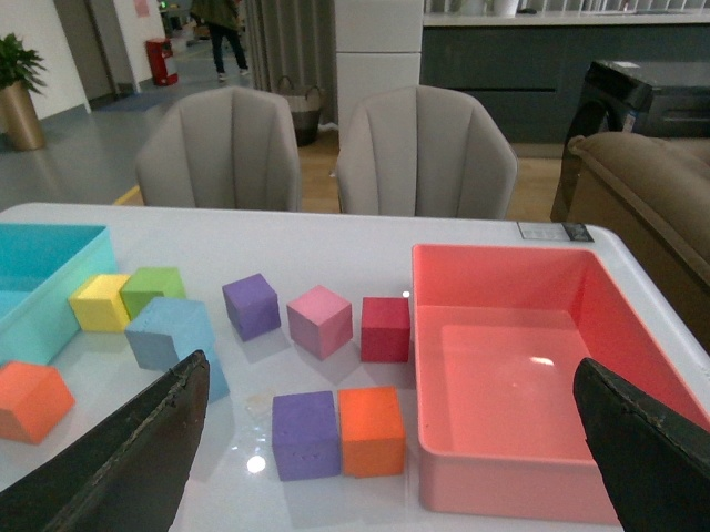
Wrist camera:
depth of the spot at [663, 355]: 42.6 cm
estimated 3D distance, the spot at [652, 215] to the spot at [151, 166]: 133.8 cm
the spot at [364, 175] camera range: 112.7 cm
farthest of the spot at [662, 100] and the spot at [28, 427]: the spot at [662, 100]
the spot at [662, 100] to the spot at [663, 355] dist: 156.3 cm
